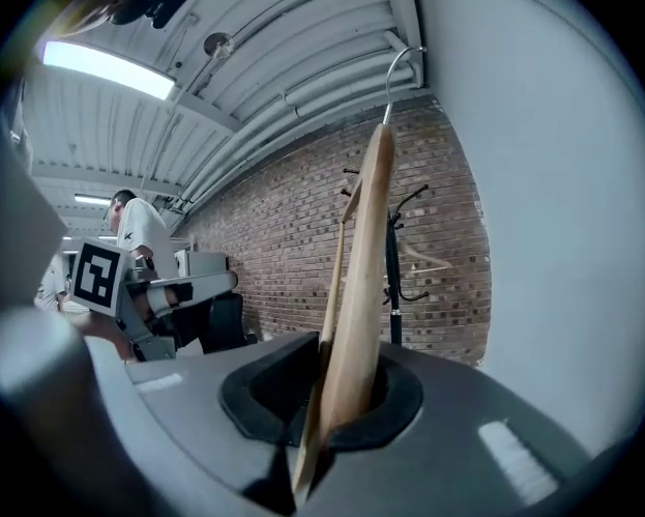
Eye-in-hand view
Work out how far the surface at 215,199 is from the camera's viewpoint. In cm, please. 199.2 centimeters from the camera.
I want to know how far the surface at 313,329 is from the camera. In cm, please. Estimated at 128.9 centimeters.
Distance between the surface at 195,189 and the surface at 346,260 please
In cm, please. About 230.0 centimeters, straight-line.
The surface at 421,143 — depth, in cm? 83.6 centimeters or so.
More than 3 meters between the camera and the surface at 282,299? no
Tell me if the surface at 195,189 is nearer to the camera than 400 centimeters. yes
